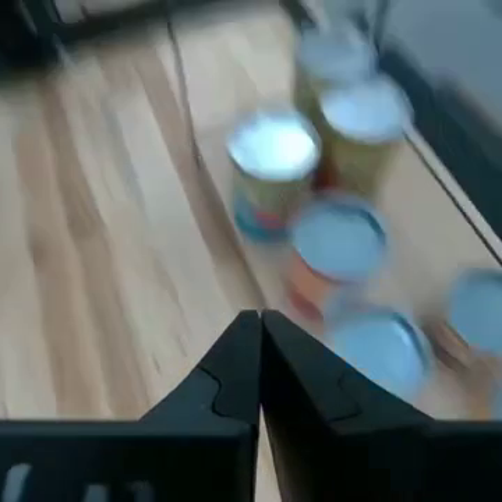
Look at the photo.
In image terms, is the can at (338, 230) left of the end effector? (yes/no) No.
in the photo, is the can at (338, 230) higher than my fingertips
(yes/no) Yes.
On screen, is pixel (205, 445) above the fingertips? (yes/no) No.
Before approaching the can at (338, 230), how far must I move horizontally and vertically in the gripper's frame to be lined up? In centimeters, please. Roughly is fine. Right by 7 centimeters, down by 4 centimeters.
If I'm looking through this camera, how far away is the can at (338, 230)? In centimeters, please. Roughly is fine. ~32 centimeters.
